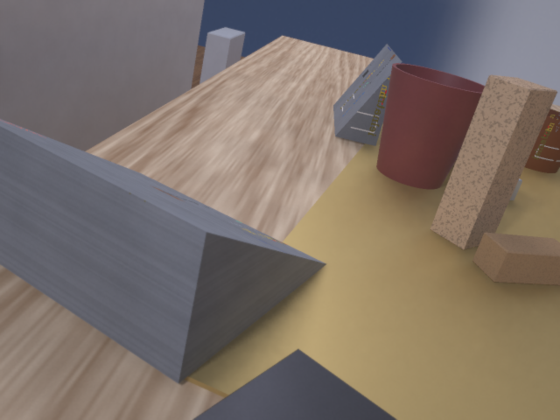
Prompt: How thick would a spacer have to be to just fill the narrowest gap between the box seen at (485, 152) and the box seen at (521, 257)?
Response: 0.5 inches

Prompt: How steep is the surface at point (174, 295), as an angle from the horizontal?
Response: 90°

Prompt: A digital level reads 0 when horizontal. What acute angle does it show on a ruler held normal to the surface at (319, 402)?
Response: 90°

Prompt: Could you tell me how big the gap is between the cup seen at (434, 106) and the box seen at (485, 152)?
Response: 2.0 inches

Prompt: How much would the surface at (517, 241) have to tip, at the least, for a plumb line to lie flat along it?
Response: 90°

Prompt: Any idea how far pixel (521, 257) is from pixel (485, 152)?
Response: 2.8 inches

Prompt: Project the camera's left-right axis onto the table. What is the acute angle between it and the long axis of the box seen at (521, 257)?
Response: 15°

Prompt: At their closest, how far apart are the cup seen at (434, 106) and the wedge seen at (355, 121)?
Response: 1.2 inches

